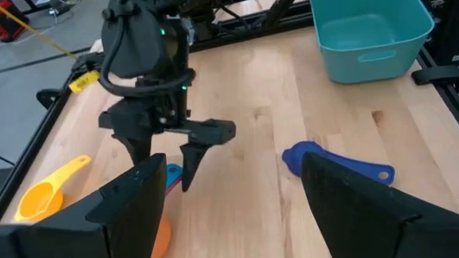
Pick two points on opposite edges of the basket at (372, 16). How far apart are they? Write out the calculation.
True size ~ 17.5 cm
Opposite edges: (318, 41), (429, 14)
Size in pixels = sqrt((429 - 318)**2 + (41 - 14)**2) = 114 px
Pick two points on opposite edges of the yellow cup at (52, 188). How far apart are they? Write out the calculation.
True size ~ 5.0 cm
Opposite edges: (46, 178), (62, 202)
Size in pixels = sqrt((62 - 46)**2 + (202 - 178)**2) = 29 px
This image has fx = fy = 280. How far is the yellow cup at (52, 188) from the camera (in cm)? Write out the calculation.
Depth = focal length * true size / size in pixels = 280 * 5.0 / 29 = 48.3 cm
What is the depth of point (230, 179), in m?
0.403
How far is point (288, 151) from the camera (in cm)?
39.2
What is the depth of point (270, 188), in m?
0.375
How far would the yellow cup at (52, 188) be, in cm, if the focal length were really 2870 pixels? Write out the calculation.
Depth = focal length * true size / size in pixels = 2870 * 5.0 / 29 = 494.8 cm
